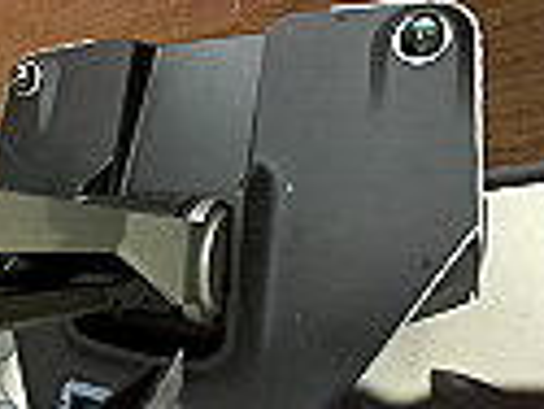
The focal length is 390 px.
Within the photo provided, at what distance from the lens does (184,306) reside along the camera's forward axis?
0.35 metres

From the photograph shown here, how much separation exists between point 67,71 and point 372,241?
0.48 meters

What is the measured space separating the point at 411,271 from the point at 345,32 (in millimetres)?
270

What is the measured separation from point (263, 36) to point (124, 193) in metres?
0.28

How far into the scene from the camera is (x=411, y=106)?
0.42 meters

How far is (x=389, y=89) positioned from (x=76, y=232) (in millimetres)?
340

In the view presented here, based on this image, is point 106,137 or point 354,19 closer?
point 354,19

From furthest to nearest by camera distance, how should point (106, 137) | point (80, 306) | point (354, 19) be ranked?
point (106, 137)
point (354, 19)
point (80, 306)

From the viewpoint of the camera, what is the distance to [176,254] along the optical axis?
322 millimetres

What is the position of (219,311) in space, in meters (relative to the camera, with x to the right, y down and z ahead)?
(-0.051, 0.103, 0.376)

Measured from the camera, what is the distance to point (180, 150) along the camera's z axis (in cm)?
51.1

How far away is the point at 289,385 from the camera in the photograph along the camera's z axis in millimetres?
387

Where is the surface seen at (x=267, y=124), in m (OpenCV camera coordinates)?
(-0.006, -0.092, 0.449)

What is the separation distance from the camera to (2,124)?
56.2 centimetres

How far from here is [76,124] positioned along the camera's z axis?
1.738ft

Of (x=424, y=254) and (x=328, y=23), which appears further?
(x=328, y=23)

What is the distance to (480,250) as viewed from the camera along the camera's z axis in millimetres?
385

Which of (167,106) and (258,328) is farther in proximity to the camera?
(167,106)

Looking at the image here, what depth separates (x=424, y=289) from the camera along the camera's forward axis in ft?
1.24

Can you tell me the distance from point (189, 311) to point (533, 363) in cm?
37.3

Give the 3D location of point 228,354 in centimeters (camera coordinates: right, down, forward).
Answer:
(-4.2, 14.5, 37.7)

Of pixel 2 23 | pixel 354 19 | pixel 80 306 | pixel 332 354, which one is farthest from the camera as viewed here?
pixel 2 23

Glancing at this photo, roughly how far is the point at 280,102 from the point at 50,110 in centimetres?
34.5
